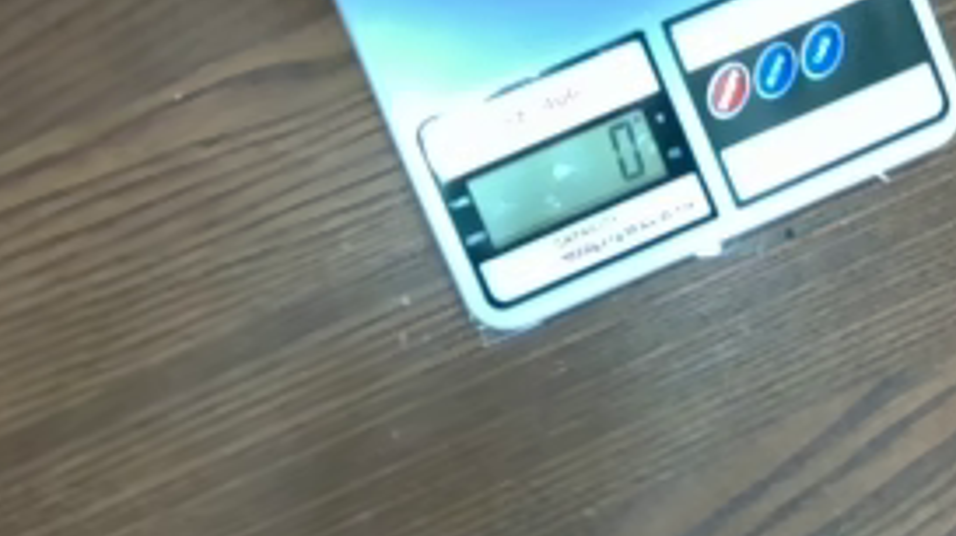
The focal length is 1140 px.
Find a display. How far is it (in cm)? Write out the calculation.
Pixel: (572, 176)
Edges: (481, 215), (656, 142)
Span in pixels = √((656 − 481)² + (215 − 142)²) = 190 px
Real span ≈ 5.2 cm
Distance = focal length × real span / span in pixels = 1140 × 5.2 / 190 = 31.2 cm
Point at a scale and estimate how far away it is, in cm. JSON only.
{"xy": [635, 106], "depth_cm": 31.3}
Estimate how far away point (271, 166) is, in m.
0.33
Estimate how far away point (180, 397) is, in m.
0.32
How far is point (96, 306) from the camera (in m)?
0.32
